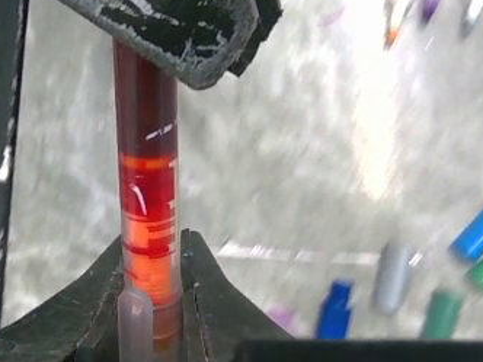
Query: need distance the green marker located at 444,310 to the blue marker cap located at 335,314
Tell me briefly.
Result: I'd say 4.9 cm.
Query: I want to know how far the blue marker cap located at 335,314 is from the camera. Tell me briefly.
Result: Close to 26.3 cm.
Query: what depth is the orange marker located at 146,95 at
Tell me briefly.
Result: The camera is 8.9 cm from the orange marker located at 146,95.
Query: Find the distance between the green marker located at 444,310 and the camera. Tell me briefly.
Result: 25.8 cm from the camera.
